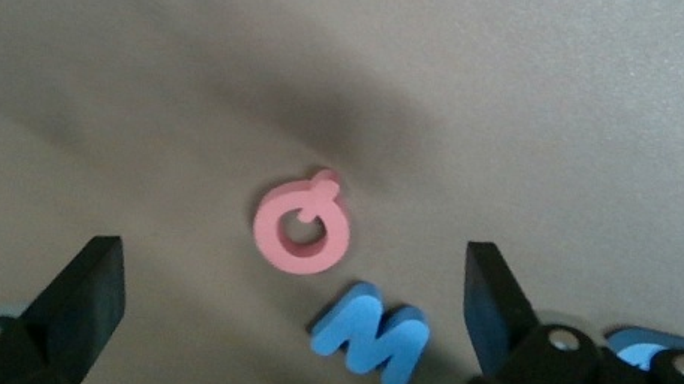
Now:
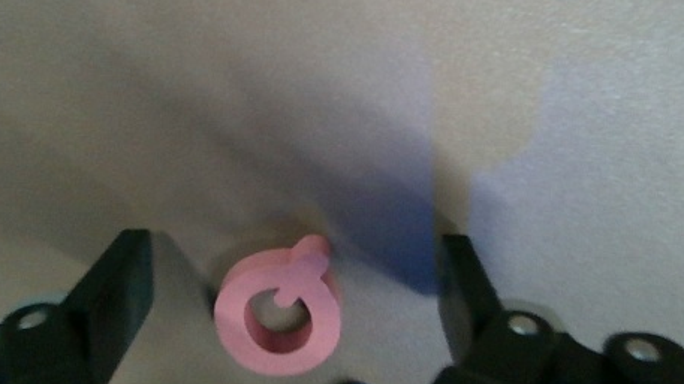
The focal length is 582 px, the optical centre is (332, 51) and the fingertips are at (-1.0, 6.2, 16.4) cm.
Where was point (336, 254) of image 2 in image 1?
[344, 182]
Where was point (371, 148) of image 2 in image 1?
[370, 103]
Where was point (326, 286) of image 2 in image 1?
[337, 207]
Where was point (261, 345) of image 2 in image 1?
[289, 251]
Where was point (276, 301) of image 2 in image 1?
[300, 217]
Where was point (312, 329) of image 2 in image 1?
[327, 239]
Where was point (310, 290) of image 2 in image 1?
[325, 210]
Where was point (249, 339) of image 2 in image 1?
[280, 247]
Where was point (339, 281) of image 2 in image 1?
[346, 202]
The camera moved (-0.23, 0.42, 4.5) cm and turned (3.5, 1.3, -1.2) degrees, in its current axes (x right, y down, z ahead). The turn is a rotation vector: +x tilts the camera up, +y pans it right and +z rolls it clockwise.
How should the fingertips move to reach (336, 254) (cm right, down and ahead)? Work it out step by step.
In image 1: (344, 182)
Lens distortion: small
With the camera's turn undone = (344, 182) rotated by (-3.5, -1.3, 1.2) degrees = (328, 220)
Parallax in y = 220 - 254 = -34 px
Pixels from centre = 220 - 51 = 169 px
Depth = (focal length * move down - pixels from centre * move ahead) / parallax = (582 * 0.42 - 169 * 4.5) / (-34) = (244.44 - 760.5) / (-34) = -516.06 / (-34) = 15.2 cm
Right of the camera = (x - centre x) * depth / focal length = (336 - 332) * 15.2 / 582 = 0.1 cm
Down from the camera = (y - centre y) * depth / focal length = (254 - 51) * 15.2 / 582 = 5.3 cm
Offset = (right, down, depth) - fingertips = (0.1, 5.3, 15.2) - (-1.0, 6.2, 16.4) = (1.1, -0.9, -1.2) cm
Would closing now pinch that exact spot? yes
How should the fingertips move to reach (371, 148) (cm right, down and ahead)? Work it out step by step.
In image 1: (370, 103)
Lens distortion: small, but there's too little parallax to triangulate reliably
Estimated depth ≈ 14.5 cm
Right of the camera = (x - centre x) * depth / focal length = (371 - 332) * 14.5 / 582 = 1.0 cm
Down from the camera = (y - centre y) * depth / focal length = (148 - 51) * 14.5 / 582 = 2.4 cm
Offset = (right, down, depth) - fingertips = (1.0, 2.4, 14.5) - (-1.0, 6.2, 16.4) = (2.0, -3.8, -1.9) cm
Would closing now pinch that exact spot? no
